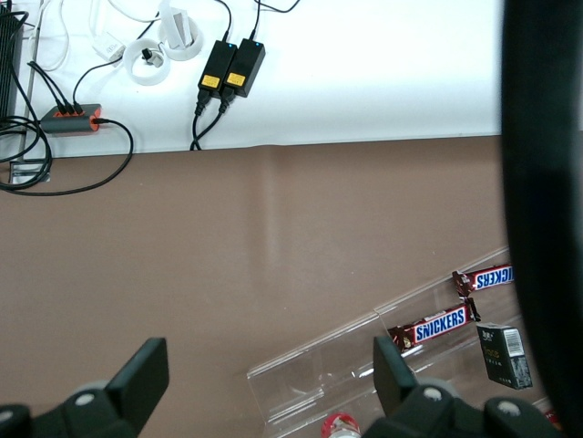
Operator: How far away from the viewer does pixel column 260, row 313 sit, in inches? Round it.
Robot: About 22in.
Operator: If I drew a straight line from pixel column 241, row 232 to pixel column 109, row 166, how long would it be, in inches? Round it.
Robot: About 11in.
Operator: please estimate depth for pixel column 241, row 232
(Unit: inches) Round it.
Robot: About 24in.
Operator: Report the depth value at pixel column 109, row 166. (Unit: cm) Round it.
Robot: About 66cm.
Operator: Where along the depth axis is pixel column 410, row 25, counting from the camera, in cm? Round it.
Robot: About 71cm.
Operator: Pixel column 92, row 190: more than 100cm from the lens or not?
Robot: No.
